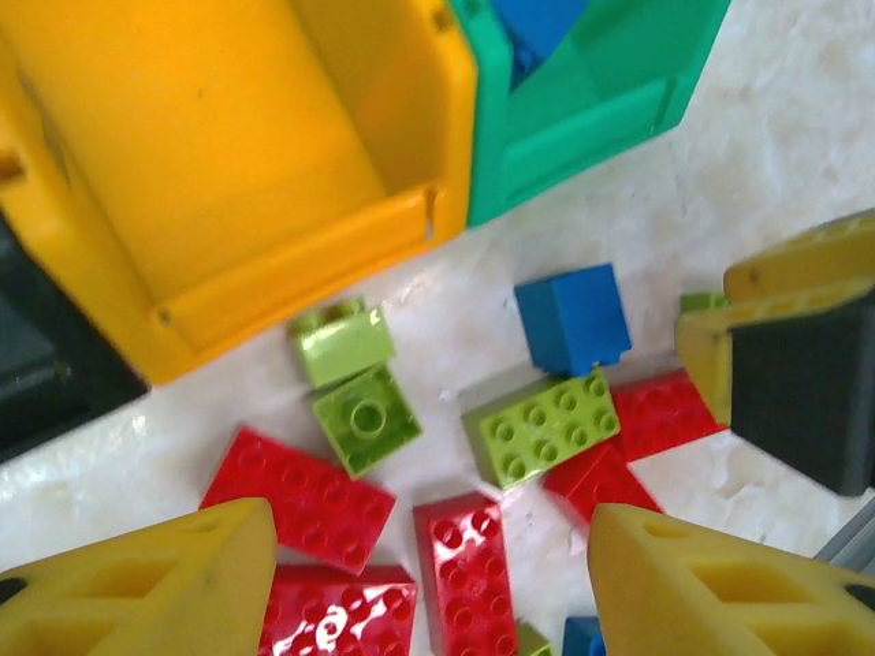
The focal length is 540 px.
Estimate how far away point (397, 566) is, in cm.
22.1
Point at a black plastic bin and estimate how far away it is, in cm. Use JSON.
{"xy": [34, 364], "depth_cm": 14.3}
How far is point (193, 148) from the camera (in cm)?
19.7
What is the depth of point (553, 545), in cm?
24.9
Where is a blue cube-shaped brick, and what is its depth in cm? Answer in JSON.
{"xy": [574, 321], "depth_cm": 21.9}
